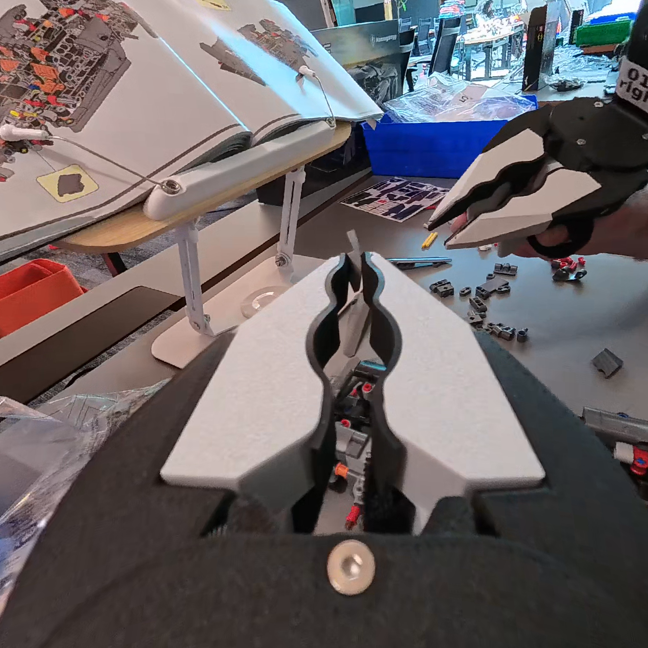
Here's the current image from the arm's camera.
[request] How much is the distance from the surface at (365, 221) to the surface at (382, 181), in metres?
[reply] 0.192 metres
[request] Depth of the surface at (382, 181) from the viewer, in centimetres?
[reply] 74.3 centimetres
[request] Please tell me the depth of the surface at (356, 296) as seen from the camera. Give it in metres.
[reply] 0.421 metres
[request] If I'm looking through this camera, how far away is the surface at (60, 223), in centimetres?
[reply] 23.7 centimetres
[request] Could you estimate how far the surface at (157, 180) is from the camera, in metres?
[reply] 0.265 metres
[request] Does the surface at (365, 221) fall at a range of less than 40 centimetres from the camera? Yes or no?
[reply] no
